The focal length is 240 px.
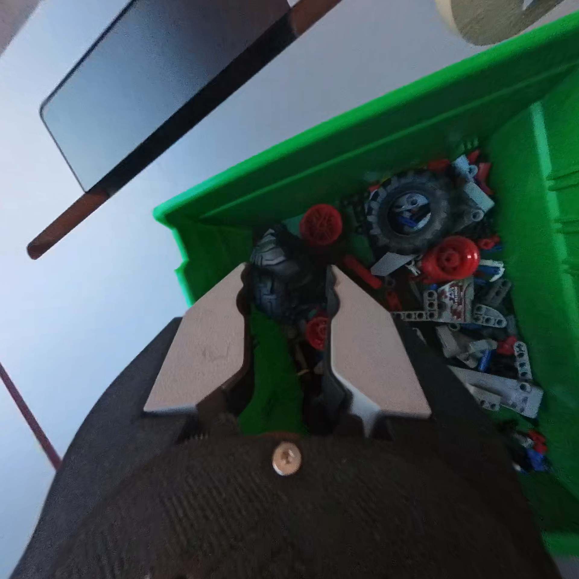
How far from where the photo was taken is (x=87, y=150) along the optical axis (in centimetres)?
24.7

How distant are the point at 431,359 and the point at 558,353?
152mm

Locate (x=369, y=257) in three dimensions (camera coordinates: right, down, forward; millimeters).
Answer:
(67, -26, 201)

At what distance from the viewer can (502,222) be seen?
169 millimetres

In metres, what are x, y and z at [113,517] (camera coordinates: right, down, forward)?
(-0.031, 0.040, 0.042)

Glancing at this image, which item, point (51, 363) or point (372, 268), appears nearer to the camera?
point (372, 268)

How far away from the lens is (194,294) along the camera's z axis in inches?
5.36

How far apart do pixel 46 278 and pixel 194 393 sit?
1.154 ft

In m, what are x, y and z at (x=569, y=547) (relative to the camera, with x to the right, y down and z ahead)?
(0.187, 0.172, 0.162)

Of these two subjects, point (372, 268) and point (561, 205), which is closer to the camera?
point (561, 205)

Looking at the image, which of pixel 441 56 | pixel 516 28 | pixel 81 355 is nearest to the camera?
pixel 516 28

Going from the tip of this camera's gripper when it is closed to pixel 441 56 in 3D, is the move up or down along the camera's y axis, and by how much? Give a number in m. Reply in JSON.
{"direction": "up", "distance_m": 0.149}

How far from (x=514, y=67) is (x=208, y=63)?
0.220 meters

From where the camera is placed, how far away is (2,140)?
0.268 meters

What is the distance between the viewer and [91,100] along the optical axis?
23.6 cm

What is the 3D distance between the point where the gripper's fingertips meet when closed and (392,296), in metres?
0.099

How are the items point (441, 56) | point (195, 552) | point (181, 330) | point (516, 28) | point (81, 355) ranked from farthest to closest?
point (81, 355) → point (441, 56) → point (516, 28) → point (181, 330) → point (195, 552)

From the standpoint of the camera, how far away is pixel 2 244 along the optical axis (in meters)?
0.297

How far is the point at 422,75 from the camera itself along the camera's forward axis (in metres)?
0.176

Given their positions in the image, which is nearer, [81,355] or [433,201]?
[433,201]

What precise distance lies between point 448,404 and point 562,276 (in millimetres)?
141

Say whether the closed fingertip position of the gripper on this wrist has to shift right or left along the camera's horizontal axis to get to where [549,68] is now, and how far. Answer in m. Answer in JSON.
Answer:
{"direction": "right", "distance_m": 0.108}

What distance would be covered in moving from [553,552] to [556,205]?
0.751ft

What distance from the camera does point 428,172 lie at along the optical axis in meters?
0.154

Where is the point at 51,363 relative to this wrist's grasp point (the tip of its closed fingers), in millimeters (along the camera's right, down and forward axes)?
(-309, 111, 164)

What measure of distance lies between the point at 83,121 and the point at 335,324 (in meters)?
0.324

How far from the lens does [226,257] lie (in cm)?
17.4
